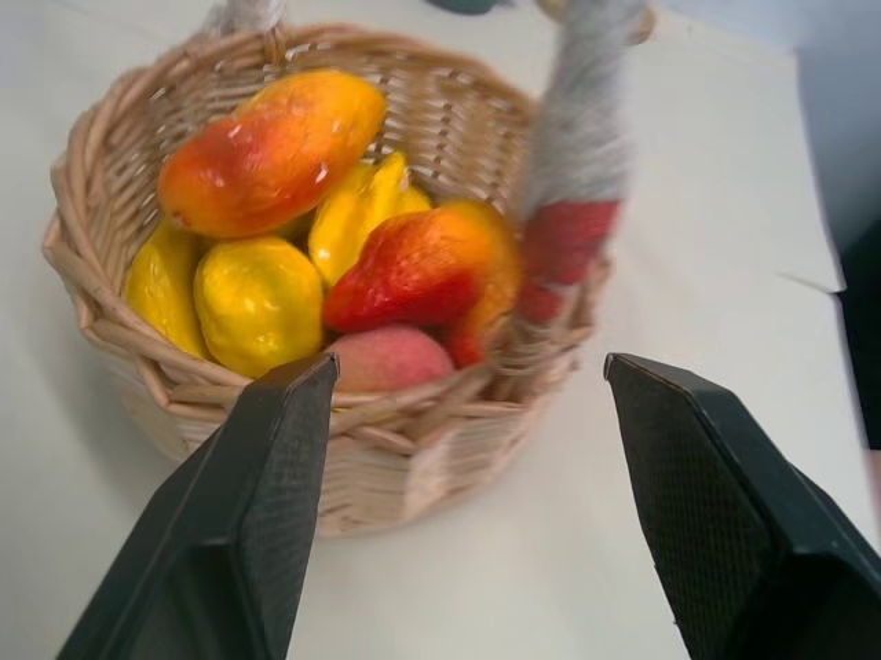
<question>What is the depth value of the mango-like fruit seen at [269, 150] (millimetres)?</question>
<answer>Around 204 mm.</answer>
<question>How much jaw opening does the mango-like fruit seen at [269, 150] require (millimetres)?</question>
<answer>Around 51 mm.</answer>
